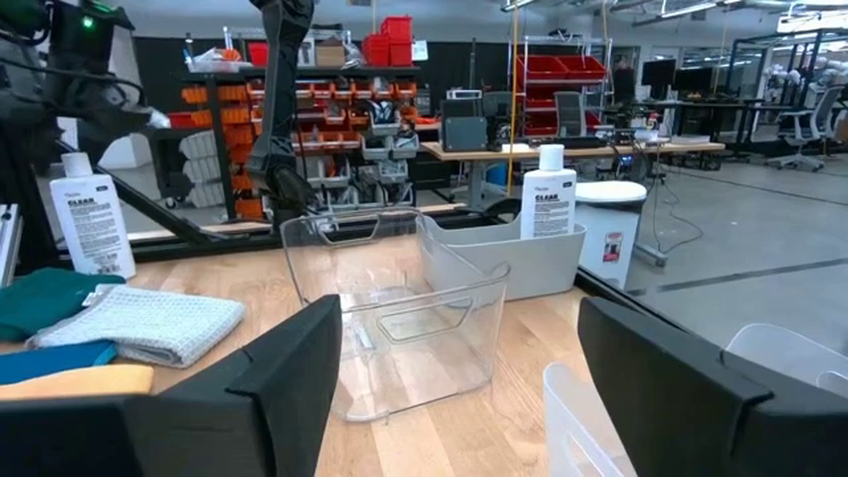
Prompt: Is the grey bin at pixel (x=543, y=259) located at the right of the gripper, in this picture?
A. No
B. Yes
Response: B. Yes

Prompt: Project the fingertip-to-grey bin at pixel (x=543, y=259) vector onto the approach axis: how long is it?
A. 761 mm
B. 394 mm
Response: B. 394 mm

